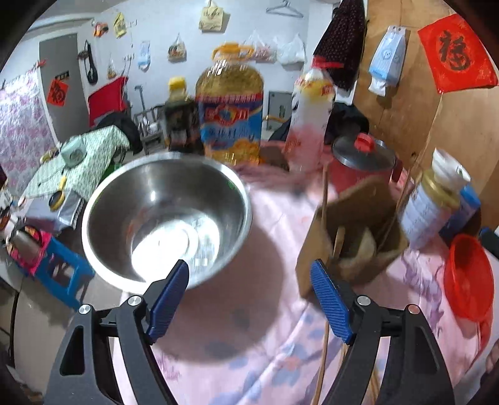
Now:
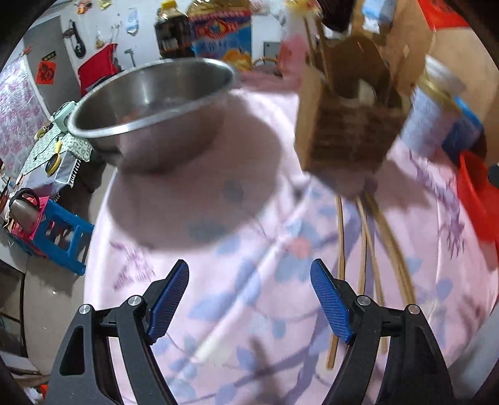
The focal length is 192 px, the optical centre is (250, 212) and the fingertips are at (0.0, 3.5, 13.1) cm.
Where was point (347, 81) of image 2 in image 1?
[353, 225]
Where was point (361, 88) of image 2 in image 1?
[363, 241]
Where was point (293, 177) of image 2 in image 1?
[292, 305]
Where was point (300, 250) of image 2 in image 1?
[291, 365]
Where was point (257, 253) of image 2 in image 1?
[259, 368]
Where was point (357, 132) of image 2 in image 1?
[353, 274]
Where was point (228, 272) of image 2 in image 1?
[237, 379]
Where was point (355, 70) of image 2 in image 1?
[362, 214]
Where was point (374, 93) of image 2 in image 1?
[375, 246]
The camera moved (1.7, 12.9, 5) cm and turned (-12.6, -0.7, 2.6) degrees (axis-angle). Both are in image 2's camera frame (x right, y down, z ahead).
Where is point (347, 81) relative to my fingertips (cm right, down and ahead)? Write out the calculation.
In image 1: (353, 225)
Lens distortion: too large to triangulate
Estimated depth ≈ 18.2 cm
Right of the camera ≈ 12.6 cm
Down from the camera ≈ -17.0 cm
From the fingertips = (right, down, depth) − fingertips = (12.6, -17.0, 18.2) − (0.0, 3.5, 13.1) = (12.6, -20.5, 5.1) cm
Between the fingers? no
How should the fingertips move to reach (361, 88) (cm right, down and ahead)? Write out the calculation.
In image 1: (363, 241)
Lens distortion: too large to triangulate
Estimated depth ≈ 16.8 cm
Right of the camera ≈ 13.5 cm
Down from the camera ≈ -15.1 cm
From the fingertips = (right, down, depth) − fingertips = (13.5, -15.1, 16.8) − (0.0, 3.5, 13.1) = (13.5, -18.6, 3.7) cm
Between the fingers? no
